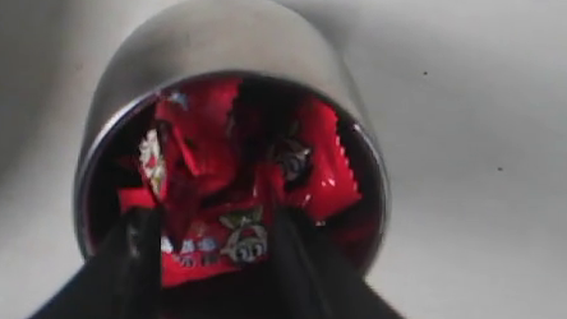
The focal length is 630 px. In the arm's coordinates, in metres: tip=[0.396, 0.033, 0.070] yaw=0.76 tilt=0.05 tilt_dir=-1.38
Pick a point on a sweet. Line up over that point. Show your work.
Sweet: at (204, 245)
Where the gripper would land: (220, 196)
Error right in the picture ≈ -0.003 m
Error up in the picture ≈ -0.012 m
Picture right, in the arm's axes = (cos(yaw), sin(yaw)) = (cos(0.76), sin(0.76)) = (0.725, 0.689)
Picture up, in the arm's axes = (-sin(yaw), cos(yaw)) = (-0.689, 0.725)
Move = error right × picture right + error up × picture up = -0.003 × (0.725, 0.689) + (-0.012) × (-0.689, 0.725) = (0.006, -0.011) m
Goal = tip + move = (0.396, 0.033) + (0.006, -0.011) = (0.402, 0.022) m
Length of the move = √(0.006² + (-0.011)²) = 0.013 m
Already lined up (within 0.02 m)? 0.013 < 0.02, so yes
